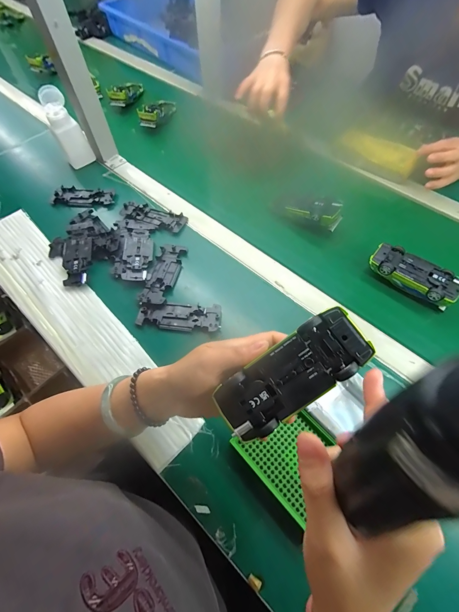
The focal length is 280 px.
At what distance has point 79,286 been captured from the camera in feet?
1.498

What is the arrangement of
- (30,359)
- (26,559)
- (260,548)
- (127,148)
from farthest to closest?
(127,148) > (30,359) > (260,548) > (26,559)

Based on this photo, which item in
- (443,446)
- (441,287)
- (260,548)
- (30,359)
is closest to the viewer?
(443,446)

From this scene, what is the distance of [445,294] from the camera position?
0.416 meters

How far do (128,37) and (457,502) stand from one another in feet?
4.216

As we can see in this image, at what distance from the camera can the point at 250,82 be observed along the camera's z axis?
52.4 cm

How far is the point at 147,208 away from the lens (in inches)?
21.29

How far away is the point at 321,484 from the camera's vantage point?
0.150 m

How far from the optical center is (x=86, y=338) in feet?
1.370

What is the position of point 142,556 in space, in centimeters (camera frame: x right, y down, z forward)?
(-6.5, 18.7, 21.1)

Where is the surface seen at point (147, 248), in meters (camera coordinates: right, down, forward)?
(-0.141, -0.099, 0.488)

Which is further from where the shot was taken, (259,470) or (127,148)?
(127,148)

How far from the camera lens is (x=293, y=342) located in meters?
0.227

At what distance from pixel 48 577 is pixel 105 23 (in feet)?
4.520

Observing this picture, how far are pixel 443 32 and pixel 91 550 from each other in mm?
1068

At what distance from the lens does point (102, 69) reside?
105.0cm

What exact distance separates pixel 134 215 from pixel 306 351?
0.443 m

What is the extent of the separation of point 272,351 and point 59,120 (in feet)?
2.007

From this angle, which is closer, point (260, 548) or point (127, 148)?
point (260, 548)

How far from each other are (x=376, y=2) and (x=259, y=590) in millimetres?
1085

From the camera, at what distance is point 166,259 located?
482 millimetres

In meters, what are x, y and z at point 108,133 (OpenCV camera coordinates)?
(-0.248, -0.351, 0.578)

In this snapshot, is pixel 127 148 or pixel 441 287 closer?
pixel 441 287
